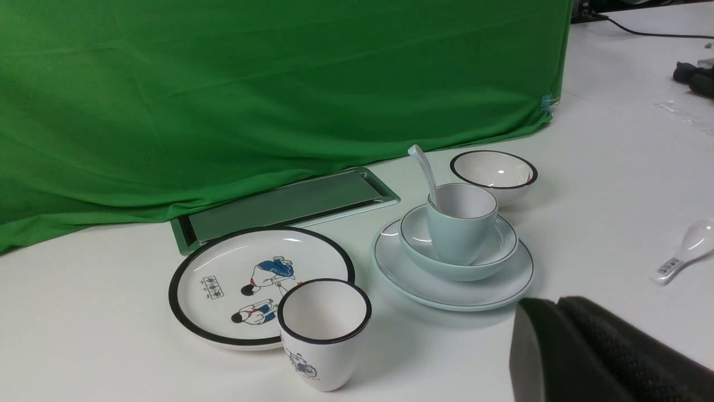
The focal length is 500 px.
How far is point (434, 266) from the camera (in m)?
0.528
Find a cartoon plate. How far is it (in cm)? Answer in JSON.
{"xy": [234, 278], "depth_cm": 55.8}
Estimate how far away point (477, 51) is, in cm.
80.2
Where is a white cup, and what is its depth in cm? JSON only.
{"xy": [326, 306], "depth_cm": 44.9}
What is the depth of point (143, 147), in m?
0.639
